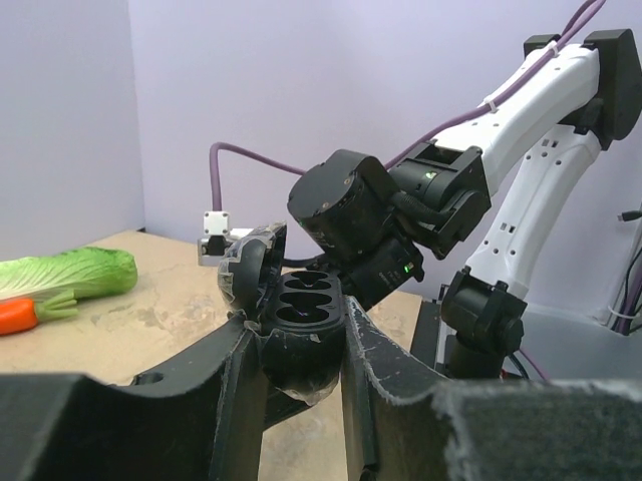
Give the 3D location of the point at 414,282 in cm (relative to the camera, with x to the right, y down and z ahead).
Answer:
(17.9, 7.9, 80.0)

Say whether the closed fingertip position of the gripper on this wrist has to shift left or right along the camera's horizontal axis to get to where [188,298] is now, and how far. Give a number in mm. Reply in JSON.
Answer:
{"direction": "left", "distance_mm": 227}

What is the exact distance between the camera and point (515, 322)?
0.434 m

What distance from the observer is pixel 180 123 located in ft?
2.844

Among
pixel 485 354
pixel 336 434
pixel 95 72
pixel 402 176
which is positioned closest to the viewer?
pixel 402 176

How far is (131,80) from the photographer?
85.5cm

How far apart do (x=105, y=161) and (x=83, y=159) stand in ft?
0.179

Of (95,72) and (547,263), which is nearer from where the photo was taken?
(547,263)

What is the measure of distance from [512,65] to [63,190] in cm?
84.5

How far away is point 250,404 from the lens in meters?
0.093

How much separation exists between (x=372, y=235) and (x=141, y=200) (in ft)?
2.768

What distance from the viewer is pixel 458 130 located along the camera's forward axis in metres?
0.351

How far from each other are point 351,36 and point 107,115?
529 mm

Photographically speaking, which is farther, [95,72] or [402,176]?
[95,72]

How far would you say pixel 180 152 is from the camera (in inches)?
34.98

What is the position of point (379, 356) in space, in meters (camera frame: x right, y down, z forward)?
(0.012, 0.026, 0.089)

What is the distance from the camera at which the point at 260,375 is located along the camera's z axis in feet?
0.350

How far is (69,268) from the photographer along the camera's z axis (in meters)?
0.585

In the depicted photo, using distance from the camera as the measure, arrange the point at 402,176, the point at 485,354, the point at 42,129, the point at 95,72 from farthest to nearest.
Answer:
the point at 95,72, the point at 42,129, the point at 485,354, the point at 402,176

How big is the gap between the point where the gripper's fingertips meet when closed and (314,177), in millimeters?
152

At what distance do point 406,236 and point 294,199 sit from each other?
0.314ft

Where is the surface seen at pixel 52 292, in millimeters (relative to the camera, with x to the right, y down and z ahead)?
(-400, 71, 563)

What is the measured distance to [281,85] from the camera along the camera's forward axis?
766 millimetres

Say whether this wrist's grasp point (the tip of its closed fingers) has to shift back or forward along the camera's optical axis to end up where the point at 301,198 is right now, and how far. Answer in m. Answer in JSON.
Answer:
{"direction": "forward", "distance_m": 0.127}

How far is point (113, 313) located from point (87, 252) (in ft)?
0.360

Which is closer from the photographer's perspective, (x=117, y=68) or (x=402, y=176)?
(x=402, y=176)

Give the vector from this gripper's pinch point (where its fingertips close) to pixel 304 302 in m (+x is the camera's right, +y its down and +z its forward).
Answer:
(0.001, -0.006, -0.023)
